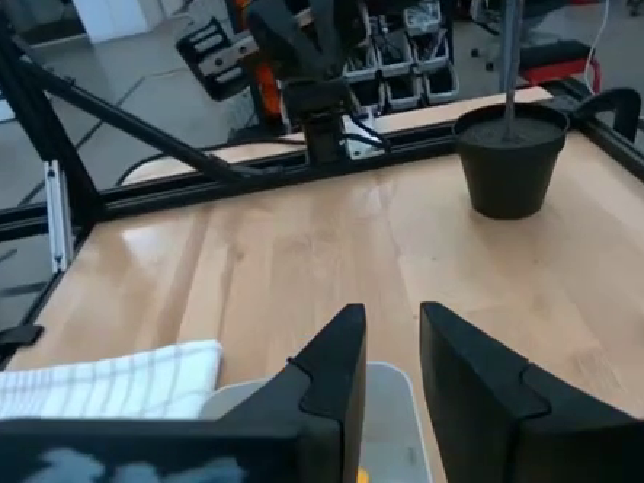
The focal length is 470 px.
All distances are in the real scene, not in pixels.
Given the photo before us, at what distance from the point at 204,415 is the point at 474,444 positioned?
0.27 m

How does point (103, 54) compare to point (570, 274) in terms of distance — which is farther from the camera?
point (103, 54)

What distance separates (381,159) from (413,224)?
16.3 cm

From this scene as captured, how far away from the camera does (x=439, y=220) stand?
1.811 feet

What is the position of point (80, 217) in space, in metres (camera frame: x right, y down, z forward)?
(-0.352, -0.035, 0.703)

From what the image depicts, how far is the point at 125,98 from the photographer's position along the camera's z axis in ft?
14.66

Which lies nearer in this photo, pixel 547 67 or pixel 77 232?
pixel 77 232

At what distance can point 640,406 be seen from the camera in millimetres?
320

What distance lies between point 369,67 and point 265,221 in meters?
1.92

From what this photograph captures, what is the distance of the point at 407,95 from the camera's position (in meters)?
2.44

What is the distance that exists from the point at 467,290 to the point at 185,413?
0.904ft

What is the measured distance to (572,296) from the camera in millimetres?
416

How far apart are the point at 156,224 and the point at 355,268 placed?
0.33 meters

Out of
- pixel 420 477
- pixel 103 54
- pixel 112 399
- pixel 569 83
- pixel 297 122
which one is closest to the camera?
pixel 420 477

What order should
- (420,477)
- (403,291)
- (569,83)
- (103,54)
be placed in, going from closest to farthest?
(420,477) → (403,291) → (569,83) → (103,54)

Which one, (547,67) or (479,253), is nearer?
(479,253)

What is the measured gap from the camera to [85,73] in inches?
199.81

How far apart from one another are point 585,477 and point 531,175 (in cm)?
48.8

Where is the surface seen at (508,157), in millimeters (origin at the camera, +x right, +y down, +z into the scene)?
(189, -85, 467)

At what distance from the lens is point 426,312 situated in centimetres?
9.5

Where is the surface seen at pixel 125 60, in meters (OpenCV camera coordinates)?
(-2.150, -1.990, 5.250)

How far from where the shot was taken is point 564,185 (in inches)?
21.93

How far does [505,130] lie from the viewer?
50.1cm
